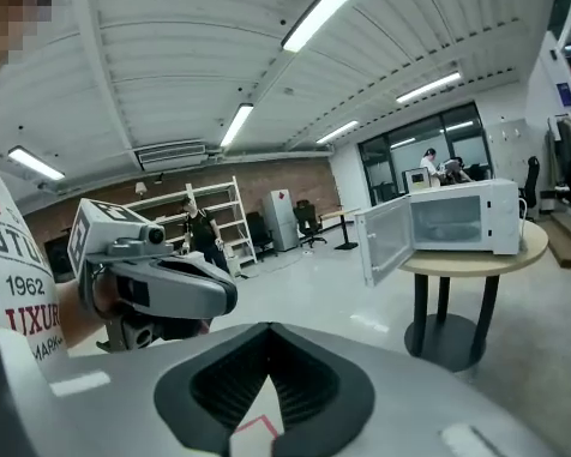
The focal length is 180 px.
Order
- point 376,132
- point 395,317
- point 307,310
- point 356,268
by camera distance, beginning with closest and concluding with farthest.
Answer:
point 395,317 < point 307,310 < point 356,268 < point 376,132

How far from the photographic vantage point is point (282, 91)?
8.725 ft

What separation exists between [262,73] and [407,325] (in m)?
3.362

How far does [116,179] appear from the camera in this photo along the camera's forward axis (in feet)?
9.836

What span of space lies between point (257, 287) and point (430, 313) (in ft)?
7.818

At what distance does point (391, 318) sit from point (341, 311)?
514mm

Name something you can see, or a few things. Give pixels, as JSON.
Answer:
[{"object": "microwave", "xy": [462, 218]}]

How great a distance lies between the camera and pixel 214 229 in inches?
109.24

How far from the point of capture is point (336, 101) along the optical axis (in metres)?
3.321

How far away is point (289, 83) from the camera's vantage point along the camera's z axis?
246.7cm

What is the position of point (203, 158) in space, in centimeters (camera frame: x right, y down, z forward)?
(-183.3, -159.0, 372.6)

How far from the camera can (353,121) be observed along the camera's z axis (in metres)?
3.696

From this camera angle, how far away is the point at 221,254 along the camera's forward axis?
2820 mm

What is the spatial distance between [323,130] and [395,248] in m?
4.441

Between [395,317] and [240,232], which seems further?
[240,232]

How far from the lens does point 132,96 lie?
1.587m

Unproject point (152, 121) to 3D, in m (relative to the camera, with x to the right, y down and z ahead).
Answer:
(-2.114, -1.768, 2.282)

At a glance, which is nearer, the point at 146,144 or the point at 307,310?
the point at 307,310
